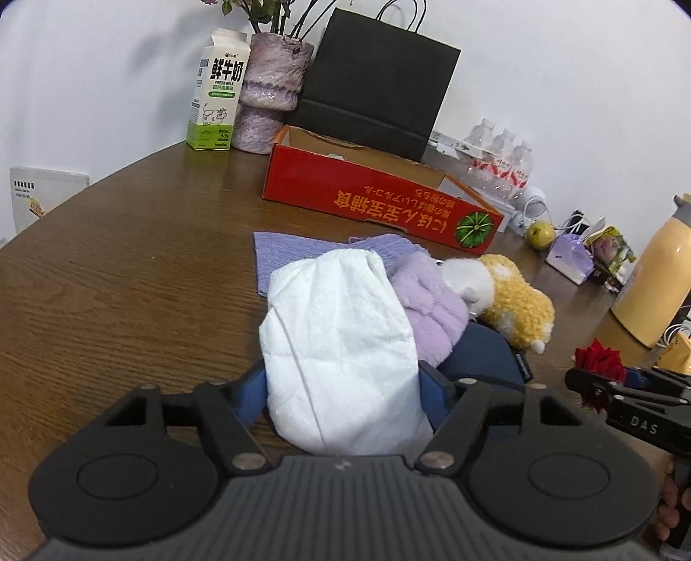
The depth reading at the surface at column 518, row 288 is 9.8 inches.
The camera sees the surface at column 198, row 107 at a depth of 17.9 inches.
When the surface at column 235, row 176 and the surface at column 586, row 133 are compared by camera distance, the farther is the surface at column 586, row 133.
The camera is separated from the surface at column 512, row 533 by 1.4 inches.
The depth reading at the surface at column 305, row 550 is 1.4 inches.
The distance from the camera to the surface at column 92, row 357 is 5.2 inches.
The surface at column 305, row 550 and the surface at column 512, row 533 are 1.3 inches apart.
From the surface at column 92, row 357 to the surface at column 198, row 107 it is 19.4 inches.
